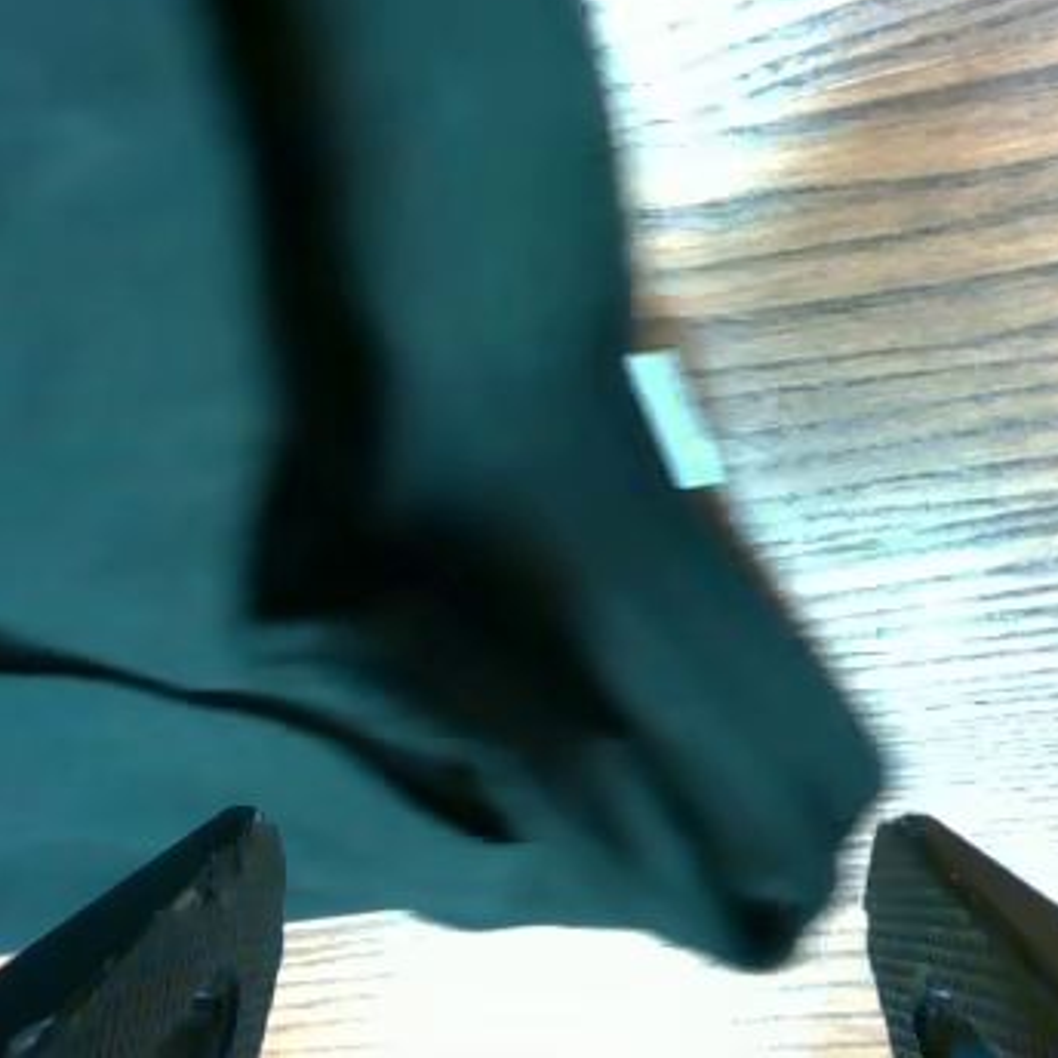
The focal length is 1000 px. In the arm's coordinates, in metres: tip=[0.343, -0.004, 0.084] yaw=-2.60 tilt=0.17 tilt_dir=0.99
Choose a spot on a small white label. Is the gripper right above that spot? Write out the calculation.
Small white label: pixel (672, 419)
Spot straight below the gripper: (652, 463)
Error right in the image: about 0.003 m
Error up in the image: about 0.007 m
Image right, in the arm's axes = (cos(yaw), sin(yaw)) = (cos(-2.60), sin(-2.60)) = (-0.857, -0.516)
Image up, in the arm's axes = (-sin(yaw), cos(yaw)) = (0.516, -0.857)
Move = error right * image right + error up * image up = 0.003 * (-0.857, -0.516) + 0.007 * (0.516, -0.857) = (0.001, -0.008) m
Goal = tip + move = (0.343, -0.004) + (0.001, -0.008) = (0.344, -0.012) m
Distance to move = sqrt(0.001^2 + (-0.008)^2) = 0.008 m
Lined up (within 0.02 m)? 0.008 < 0.02, so yes
